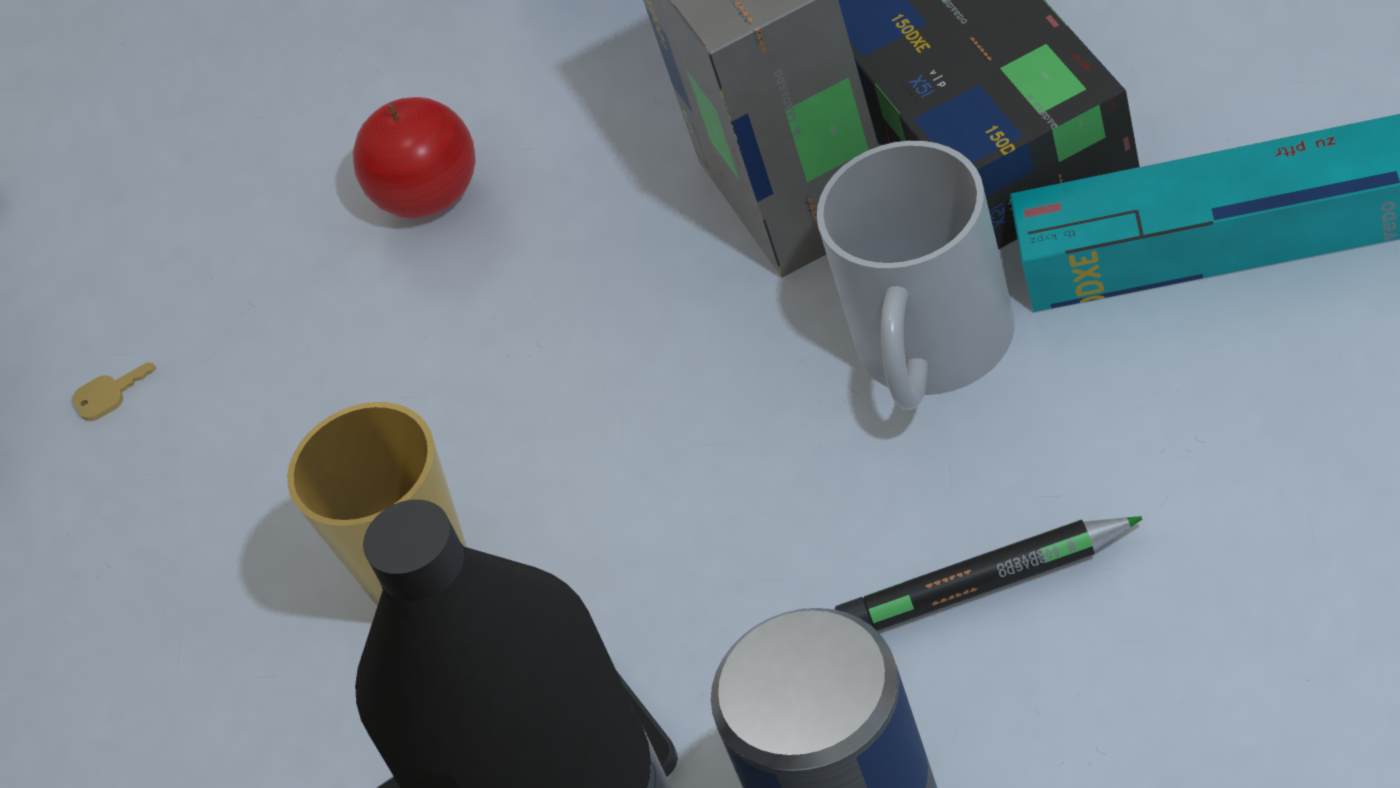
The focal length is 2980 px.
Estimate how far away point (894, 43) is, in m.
1.432
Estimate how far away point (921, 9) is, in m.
1.442
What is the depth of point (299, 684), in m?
1.352
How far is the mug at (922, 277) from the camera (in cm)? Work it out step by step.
Actual span ≈ 11.6 cm
Edges: (882, 146), (956, 388)
Span in pixels = √((956 - 882)² + (388 - 146)²) = 253 px
Distance from the camera = focal length × actual span / span in pixels = 2980 × 11.6 / 253 = 136.6 cm
